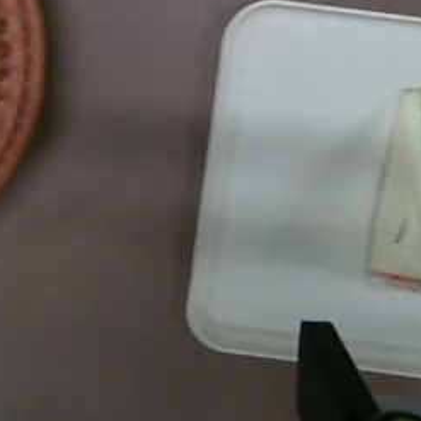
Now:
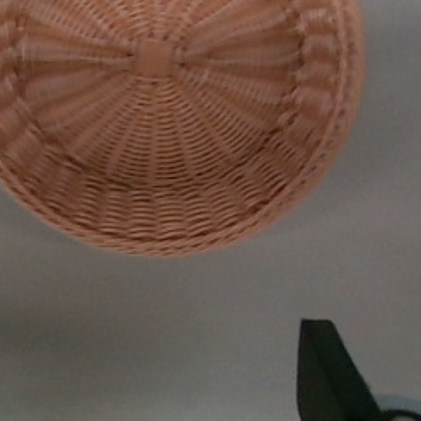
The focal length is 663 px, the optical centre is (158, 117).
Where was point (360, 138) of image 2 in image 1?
[70, 167]
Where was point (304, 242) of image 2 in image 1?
[4, 272]
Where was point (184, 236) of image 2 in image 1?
out of view
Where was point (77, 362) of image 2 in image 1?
out of view
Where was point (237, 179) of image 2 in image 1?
out of view
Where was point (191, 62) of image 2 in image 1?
out of view
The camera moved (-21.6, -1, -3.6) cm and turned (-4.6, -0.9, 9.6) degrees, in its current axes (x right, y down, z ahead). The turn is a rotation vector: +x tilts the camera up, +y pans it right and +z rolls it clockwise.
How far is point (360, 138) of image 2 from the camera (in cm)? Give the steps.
Match in image 1: (70, 167)
Lens distortion: small
With the camera's turn undone = (70, 167) rotated by (4.6, 0.9, -9.6) degrees = (86, 127)
Disparity in x = 86 - 360 = -274 px
Pixels from centre = 86 - 158 = -72 px
Depth = (focal length × move right - pixels from centre × move ahead) / disparity = (663 × (-21.6) - (-72) × (-3.6)) / (-274) = (-14320.8 - 259.2) / (-274) = -14580 / (-274) = 53.2 cm
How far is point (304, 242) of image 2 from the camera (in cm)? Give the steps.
Match in image 1: (4, 272)
Lens distortion: small
With the camera's turn undone = (4, 272) rotated by (4.6, 0.9, -9.6) degrees = (40, 239)
Disparity in x = 40 - 304 = -264 px
Pixels from centre = 40 - 158 = -118 px
Depth = (focal length × move right - pixels from centre × move ahead) / disparity = (663 × (-21.6) - (-118) × (-3.6)) / (-264) = (-14320.8 - 424.8) / (-264) = -14745.6 / (-264) = 55.9 cm
